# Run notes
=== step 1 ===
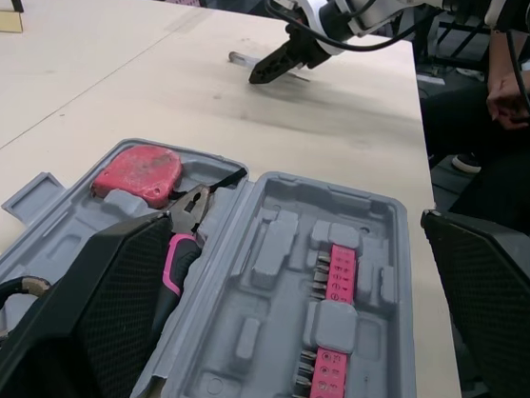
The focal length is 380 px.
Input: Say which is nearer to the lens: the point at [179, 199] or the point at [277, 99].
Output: The point at [179, 199] is closer to the camera.
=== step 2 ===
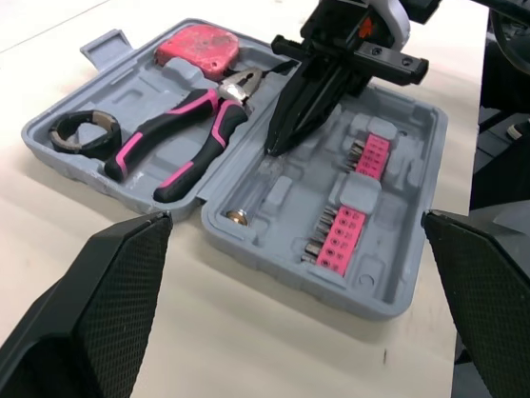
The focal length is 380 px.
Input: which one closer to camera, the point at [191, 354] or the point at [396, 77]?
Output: The point at [191, 354] is closest.
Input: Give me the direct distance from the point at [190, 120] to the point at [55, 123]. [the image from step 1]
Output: About 0.132 m, straight-line.
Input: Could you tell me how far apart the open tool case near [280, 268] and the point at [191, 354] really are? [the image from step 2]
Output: Approximately 0.057 m.
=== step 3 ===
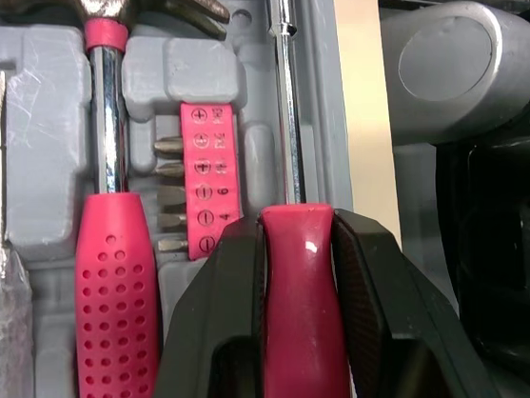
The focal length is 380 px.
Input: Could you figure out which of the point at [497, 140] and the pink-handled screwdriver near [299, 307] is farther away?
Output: The point at [497, 140] lies farther out.
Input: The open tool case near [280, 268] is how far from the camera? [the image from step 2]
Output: Roughly 0.189 m.
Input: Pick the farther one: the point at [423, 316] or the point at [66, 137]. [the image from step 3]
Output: The point at [66, 137] lies farther out.
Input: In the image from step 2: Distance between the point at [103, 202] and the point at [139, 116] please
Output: About 0.070 m apart.
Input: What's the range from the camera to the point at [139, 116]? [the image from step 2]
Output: Approximately 0.256 m.
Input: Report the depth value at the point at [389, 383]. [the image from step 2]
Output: 0.174 m, roughly.
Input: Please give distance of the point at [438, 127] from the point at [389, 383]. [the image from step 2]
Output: About 0.194 m.
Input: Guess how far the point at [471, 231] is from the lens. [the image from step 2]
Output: Around 0.079 m.
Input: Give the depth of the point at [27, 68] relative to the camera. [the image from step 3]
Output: About 0.108 m from the camera.
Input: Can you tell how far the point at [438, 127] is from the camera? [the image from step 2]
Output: I'd say 0.284 m.
